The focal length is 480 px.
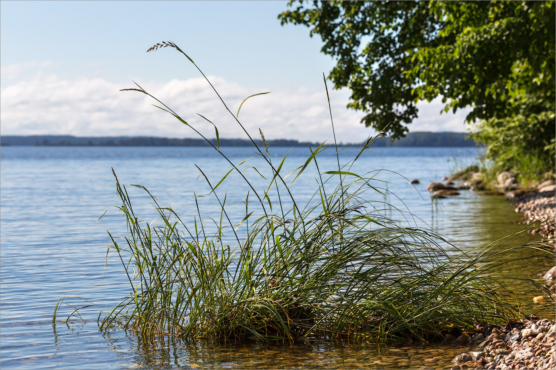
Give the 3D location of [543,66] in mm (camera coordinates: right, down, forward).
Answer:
(6852, -3065, 12359)

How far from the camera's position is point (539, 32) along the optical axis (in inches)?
447

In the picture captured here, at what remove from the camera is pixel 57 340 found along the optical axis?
4680 mm

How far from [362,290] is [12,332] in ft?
11.8

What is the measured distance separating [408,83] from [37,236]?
12.3 metres

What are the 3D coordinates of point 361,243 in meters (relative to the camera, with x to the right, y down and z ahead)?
(0.74, 0.51, 4.21)

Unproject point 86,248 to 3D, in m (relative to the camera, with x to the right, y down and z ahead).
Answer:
(-3.82, 1.26, 9.54)

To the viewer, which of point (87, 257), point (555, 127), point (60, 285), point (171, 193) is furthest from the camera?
point (171, 193)

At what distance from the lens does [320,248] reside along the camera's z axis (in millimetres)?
4266

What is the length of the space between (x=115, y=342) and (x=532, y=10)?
36.1 feet

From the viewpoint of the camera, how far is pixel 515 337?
12.5 ft

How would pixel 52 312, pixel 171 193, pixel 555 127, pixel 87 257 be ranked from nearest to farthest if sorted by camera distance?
1. pixel 52 312
2. pixel 87 257
3. pixel 555 127
4. pixel 171 193

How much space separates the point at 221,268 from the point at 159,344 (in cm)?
89

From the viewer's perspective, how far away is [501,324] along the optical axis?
166 inches

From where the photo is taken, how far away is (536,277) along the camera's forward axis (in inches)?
261

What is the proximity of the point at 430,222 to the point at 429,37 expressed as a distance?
7466 mm

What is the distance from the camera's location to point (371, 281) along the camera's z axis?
13.4 feet

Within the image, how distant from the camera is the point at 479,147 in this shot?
76.7 feet

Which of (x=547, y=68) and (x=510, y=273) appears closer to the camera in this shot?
(x=510, y=273)

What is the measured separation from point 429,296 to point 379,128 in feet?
42.6

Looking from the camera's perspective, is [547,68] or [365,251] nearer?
[365,251]

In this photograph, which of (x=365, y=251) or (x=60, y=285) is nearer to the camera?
(x=365, y=251)

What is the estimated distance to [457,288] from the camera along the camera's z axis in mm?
4102
